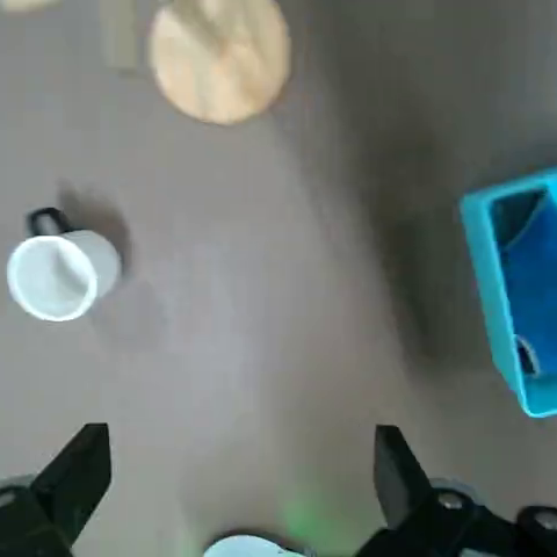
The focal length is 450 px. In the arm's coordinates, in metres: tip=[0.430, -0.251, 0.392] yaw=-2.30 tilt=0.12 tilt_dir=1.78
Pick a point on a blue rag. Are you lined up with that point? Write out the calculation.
Blue rag: at (543, 266)
Spot straight below the gripper: (290, 255)
Error right in the picture ≈ 0.272 m
Error up in the picture ≈ -0.005 m
Picture right, in the arm's axes = (cos(yaw), sin(yaw)) = (cos(-2.30), sin(-2.30)) = (-0.666, -0.746)
Picture up, in the arm's axes = (-sin(yaw), cos(yaw)) = (0.746, -0.666)
Move = error right * picture right + error up * picture up = 0.272 * (-0.666, -0.746) + (-0.005) * (0.746, -0.666) = (-0.185, -0.200) m
New position = tip + move = (0.430, -0.251) + (-0.185, -0.200) = (0.245, -0.451) m
Length of the move = sqrt((-0.185)^2 + (-0.200)^2) = 0.272 m
Lined up (within 0.02 m)? 0.272 >= 0.02, so no
